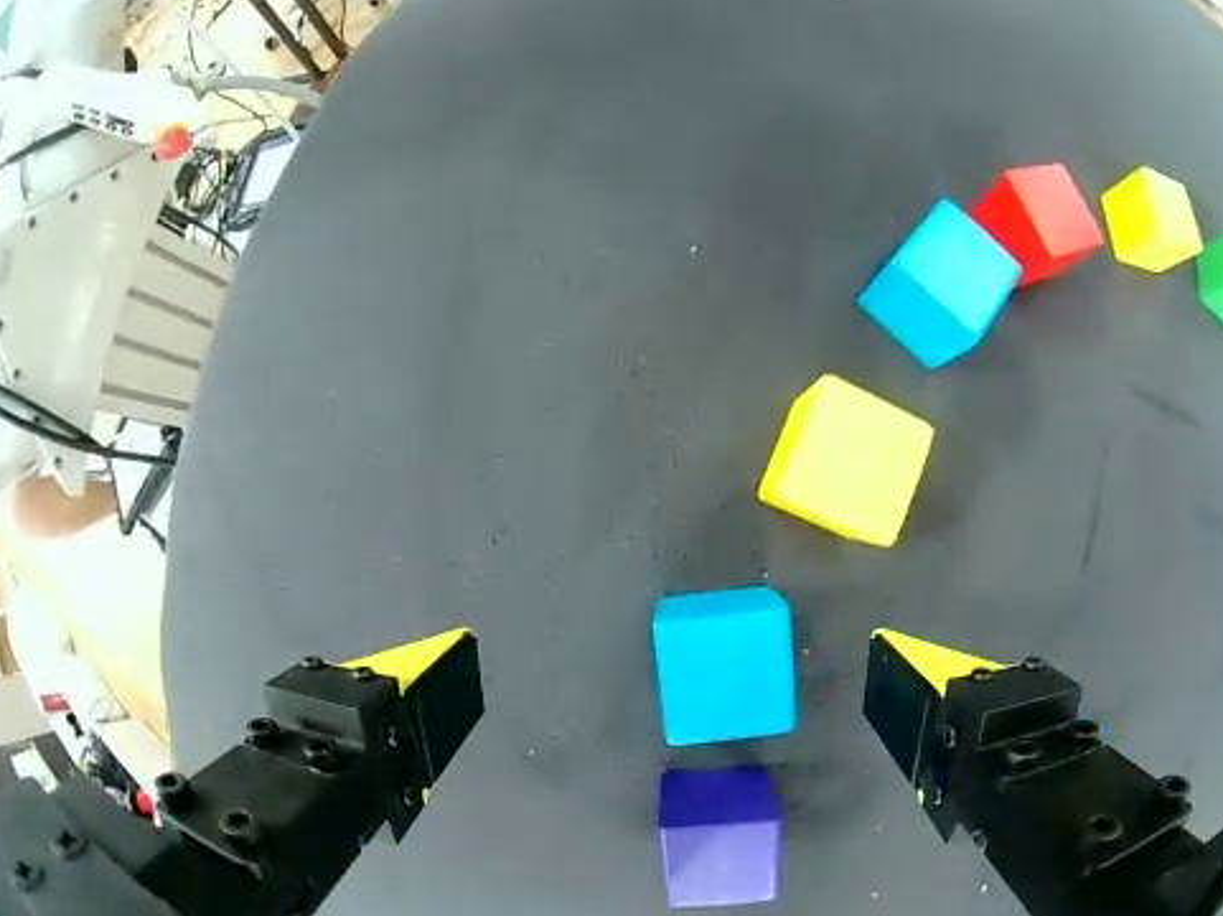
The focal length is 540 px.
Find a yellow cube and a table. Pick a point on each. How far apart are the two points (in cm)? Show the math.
Yellow cube: pixel (847, 461), depth ≈ 11.0 cm
Table: pixel (553, 240), depth ≈ 14.7 cm
Difference across the image ≈ 9.8 cm
Depth difference = 14.7 − 11.0 = 3.7 cm
Distance = √(difference across the image² + depth difference²) = √(9.8² + 3.7²) = 10.5 cm
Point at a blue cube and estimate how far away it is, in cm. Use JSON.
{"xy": [723, 662], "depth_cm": 10.8}
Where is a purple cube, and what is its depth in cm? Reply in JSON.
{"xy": [720, 830], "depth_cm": 10.3}
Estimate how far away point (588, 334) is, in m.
0.144
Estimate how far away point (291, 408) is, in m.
0.143
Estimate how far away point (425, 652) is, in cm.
8.5
